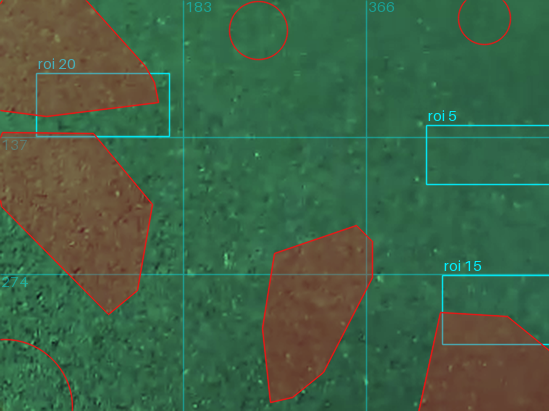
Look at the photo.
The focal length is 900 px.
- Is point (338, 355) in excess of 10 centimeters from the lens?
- Yep.
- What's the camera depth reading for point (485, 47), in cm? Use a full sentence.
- The image puts point (485, 47) at a depth of 29.8 centimeters.
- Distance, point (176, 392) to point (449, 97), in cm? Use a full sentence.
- The actual distance between point (176, 392) and point (449, 97) is close to 13.3 centimeters.
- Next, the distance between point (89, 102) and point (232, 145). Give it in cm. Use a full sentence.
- The distance from point (89, 102) to point (232, 145) is 4.6 centimeters.
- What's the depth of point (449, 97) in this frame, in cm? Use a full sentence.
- In camera coordinates, point (449, 97) has a depth of 28.1 centimeters.
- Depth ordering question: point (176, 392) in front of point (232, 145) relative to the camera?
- Yep.
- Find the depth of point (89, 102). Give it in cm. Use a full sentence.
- The image puts point (89, 102) at a depth of 26.0 centimeters.
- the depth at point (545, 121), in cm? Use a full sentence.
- From the viewpoint of this photo, point (545, 121) is 28.3 centimeters away.
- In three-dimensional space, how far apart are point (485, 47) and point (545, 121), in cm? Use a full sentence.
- Measured in 3D, the distance from point (485, 47) to point (545, 121) is 3.5 centimeters.
